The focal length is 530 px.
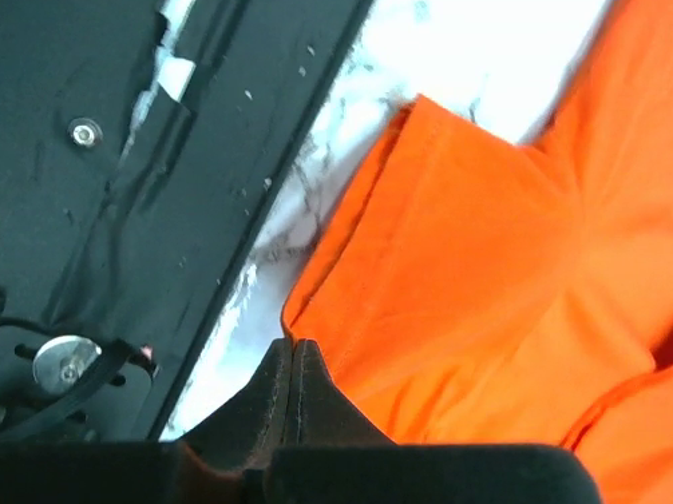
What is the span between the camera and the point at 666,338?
31.0cm

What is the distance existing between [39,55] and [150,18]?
42mm

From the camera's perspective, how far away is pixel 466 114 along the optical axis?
0.803 ft

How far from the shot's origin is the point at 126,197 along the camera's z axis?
0.212 m

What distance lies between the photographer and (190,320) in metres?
0.235

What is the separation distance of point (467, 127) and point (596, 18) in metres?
0.085

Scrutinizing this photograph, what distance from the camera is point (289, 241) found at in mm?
237

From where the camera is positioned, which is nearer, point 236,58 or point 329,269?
point 236,58

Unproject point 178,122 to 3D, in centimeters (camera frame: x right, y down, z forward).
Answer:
(-6.4, -5.2, 21.2)

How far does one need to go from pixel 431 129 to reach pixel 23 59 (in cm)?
16.0

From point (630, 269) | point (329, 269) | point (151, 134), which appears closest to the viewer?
point (151, 134)

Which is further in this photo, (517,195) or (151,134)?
(517,195)

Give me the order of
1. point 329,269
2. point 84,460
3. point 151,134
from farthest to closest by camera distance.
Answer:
point 329,269, point 151,134, point 84,460

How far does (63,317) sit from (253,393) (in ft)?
0.499

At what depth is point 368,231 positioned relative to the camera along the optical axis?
23.1cm

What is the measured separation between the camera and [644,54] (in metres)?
0.260

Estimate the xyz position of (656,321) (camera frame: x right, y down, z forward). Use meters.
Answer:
(0.186, 0.041, 0.307)

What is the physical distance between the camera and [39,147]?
0.646ft

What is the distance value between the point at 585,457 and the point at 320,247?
0.720ft

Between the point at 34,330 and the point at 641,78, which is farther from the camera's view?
the point at 641,78

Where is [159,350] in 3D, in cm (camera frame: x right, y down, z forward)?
(-8.1, 4.5, 23.4)

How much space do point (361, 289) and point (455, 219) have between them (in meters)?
0.052

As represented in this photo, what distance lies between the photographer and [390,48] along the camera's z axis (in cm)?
22.8
